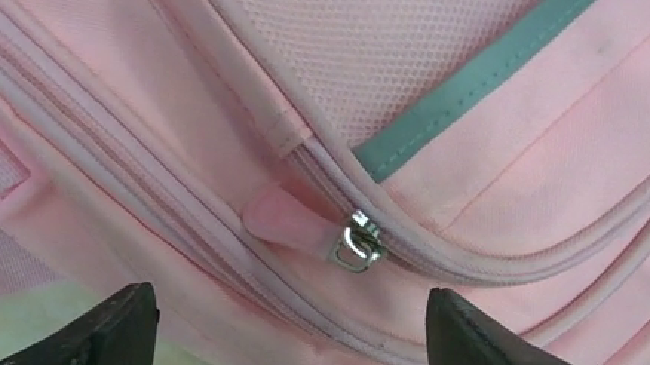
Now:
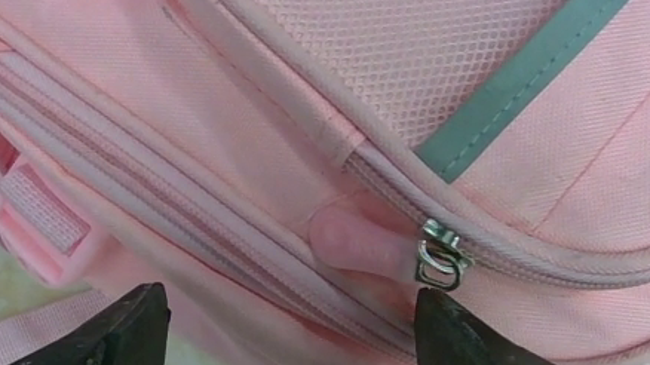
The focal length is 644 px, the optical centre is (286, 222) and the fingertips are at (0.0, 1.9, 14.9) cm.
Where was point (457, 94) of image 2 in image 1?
[390, 110]
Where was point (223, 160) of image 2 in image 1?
[171, 131]
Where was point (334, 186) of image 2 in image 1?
[270, 169]
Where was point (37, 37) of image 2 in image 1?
out of view
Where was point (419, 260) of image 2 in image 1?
[339, 244]
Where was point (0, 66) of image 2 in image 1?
out of view
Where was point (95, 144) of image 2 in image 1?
[52, 94]
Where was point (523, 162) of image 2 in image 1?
[438, 174]
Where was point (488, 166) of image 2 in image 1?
[411, 174]
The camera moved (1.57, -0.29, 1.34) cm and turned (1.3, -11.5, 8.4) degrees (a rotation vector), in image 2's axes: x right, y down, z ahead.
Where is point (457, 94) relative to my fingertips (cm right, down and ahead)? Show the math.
Same point in image 1: (390, 110)
Lens distortion: small
Without the rotation = (390, 110) rotated by (-1.3, 11.5, -8.4) degrees = (510, 95)
Shift in x = 510 − 457 = 53 px
Pixels from centre = 510 − 286 = 224 px
Depth = (focal length × move right − pixels from centre × move ahead) ÷ shift = (644 × 1.57 − 224 × 1.34) ÷ 53 = (1011.08 − 300.16) ÷ 53 = 710.92 ÷ 53 = 13.4 cm
Right of the camera = (x − centre x) × depth ÷ focal length = (457 − 286) × 13.4 ÷ 644 = 3.6 cm
Down from the camera = (y − centre y) × depth ÷ focal length = (94 − 222) × 13.4 ÷ 644 = -2.7 cm
Offset = (right, down, depth) − fingertips = (3.6, -2.7, 13.4) − (0.0, 1.9, 14.9) = (3.6, -4.6, -1.5) cm
Would the fingertips close on that exact spot? no
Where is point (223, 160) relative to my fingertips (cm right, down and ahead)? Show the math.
Same point in image 1: (171, 131)
Lens distortion: small
Without the rotation = (171, 131) rotated by (-1.3, 11.5, -8.4) degrees = (290, 155)
Shift in x = 290 − 223 = 67 px
Pixels from centre = 290 − 286 = 4 px
Depth = (focal length × move right − pixels from centre × move ahead) ÷ shift = (644 × 1.57 − 4 × 1.34) ÷ 67 = (1011.08 − 5.36) ÷ 67 = 1005.72 ÷ 67 = 15.0 cm
Right of the camera = (x − centre x) × depth ÷ focal length = (223 − 286) × 15.0 ÷ 644 = -1.5 cm
Down from the camera = (y − centre y) × depth ÷ focal length = (160 − 222) × 15.0 ÷ 644 = -1.4 cm
Offset = (right, down, depth) − fingertips = (-1.5, -1.4, 15.0) − (0.0, 1.9, 14.9) = (-1.5, -3.3, 0.1) cm
Would the fingertips close on that exact spot? no
